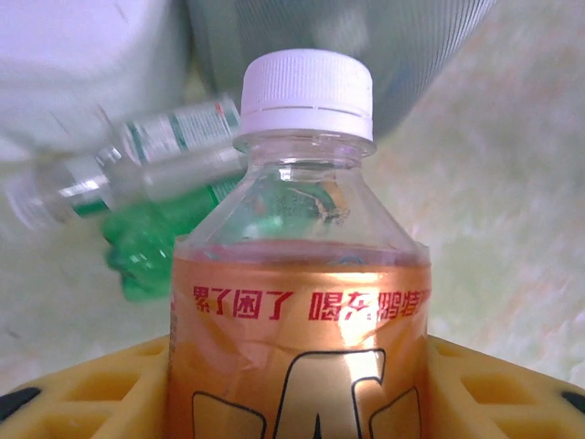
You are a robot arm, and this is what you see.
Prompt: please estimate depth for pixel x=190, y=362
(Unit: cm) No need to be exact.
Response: 7 cm, roughly.

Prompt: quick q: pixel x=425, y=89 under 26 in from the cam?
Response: Yep

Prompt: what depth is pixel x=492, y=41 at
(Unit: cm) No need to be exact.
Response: The depth is 41 cm.

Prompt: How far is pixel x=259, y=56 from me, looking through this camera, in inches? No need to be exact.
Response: It's 9 in away.

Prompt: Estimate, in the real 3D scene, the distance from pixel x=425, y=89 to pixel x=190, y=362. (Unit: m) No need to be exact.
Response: About 0.27 m apart.

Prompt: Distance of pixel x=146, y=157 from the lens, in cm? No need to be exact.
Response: Somewhere near 22 cm.

